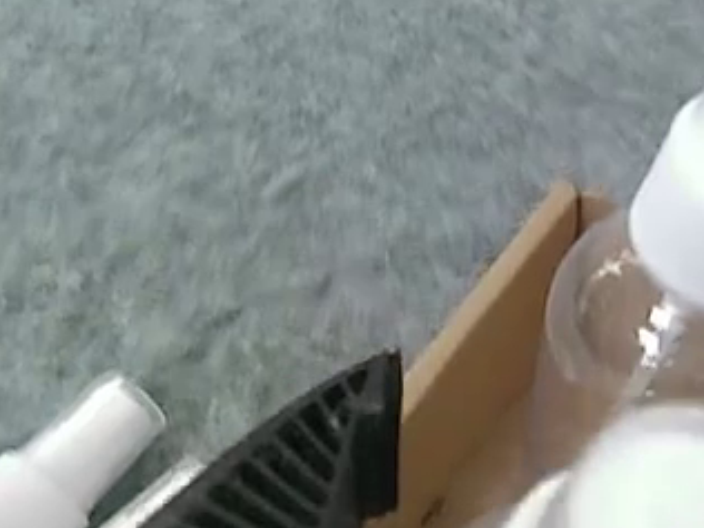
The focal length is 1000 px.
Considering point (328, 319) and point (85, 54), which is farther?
point (85, 54)

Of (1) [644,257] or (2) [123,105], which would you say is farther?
(2) [123,105]

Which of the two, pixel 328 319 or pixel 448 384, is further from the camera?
pixel 328 319

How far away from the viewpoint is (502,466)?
0.770 ft

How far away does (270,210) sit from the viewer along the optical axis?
287 millimetres

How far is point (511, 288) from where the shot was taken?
0.204 meters

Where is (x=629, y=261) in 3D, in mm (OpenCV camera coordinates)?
(40, 0, 141)

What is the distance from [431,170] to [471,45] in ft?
0.182

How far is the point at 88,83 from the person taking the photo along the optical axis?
1.052 feet

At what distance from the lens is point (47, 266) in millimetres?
281

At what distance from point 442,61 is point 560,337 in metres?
0.175

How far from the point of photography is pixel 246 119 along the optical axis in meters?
0.309

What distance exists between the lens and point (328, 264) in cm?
27.6

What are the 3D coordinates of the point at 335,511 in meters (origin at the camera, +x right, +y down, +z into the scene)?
(-0.001, 0.024, 0.101)

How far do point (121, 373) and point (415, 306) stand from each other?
0.241 ft

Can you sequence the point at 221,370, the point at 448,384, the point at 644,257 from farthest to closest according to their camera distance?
the point at 221,370 > the point at 448,384 > the point at 644,257

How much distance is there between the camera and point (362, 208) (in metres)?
0.286

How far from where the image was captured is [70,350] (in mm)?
265

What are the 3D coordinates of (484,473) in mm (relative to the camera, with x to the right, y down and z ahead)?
(31, 48, 234)

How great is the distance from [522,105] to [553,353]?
15.6 centimetres

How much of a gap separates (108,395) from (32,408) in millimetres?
28

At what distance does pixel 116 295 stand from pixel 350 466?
17.7cm

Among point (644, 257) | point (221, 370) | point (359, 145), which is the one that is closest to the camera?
point (644, 257)
